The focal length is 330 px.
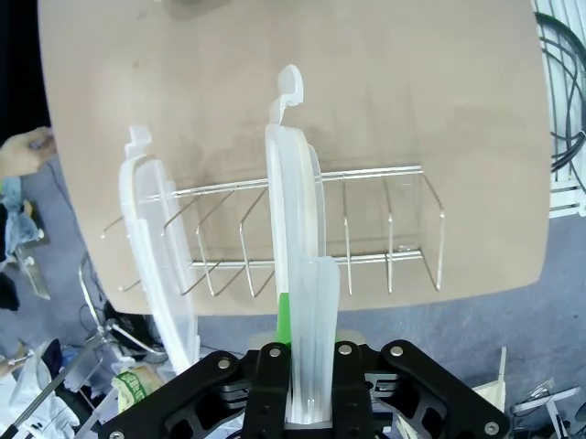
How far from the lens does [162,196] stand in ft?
0.993

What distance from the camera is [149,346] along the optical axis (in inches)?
66.83

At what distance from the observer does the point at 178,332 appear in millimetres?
224

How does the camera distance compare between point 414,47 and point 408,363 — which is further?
point 414,47

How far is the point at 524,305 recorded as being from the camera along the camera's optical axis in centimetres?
119.4

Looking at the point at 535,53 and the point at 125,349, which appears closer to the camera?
the point at 535,53

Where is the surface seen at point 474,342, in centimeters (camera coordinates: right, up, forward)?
(83.3, -56.2, 130.4)

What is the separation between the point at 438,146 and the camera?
28.9 cm

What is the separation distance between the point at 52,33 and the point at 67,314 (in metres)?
2.194

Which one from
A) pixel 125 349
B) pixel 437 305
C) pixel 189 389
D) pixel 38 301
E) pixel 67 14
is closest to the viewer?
pixel 189 389

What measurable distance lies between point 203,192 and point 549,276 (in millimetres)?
1463

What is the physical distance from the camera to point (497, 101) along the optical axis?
261 millimetres

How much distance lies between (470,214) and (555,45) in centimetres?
30.7

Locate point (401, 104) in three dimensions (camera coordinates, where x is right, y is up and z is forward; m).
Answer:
(0.099, 0.107, 0.282)

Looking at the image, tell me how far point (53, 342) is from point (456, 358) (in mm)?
2644

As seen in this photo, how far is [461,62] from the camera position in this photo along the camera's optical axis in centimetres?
25.6

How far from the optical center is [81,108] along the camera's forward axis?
0.342 metres
